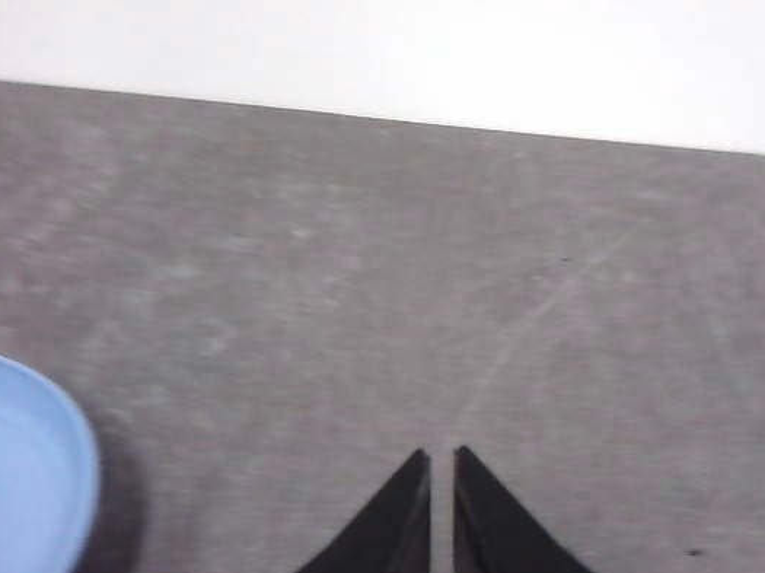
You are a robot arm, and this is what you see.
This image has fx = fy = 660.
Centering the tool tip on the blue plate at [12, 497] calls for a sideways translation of 6.2 in to the left.
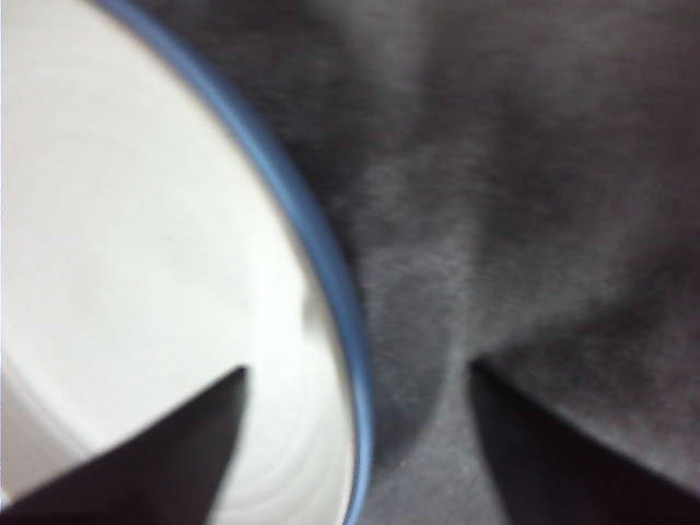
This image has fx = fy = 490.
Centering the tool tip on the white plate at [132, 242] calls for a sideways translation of 2.8 in to the left.
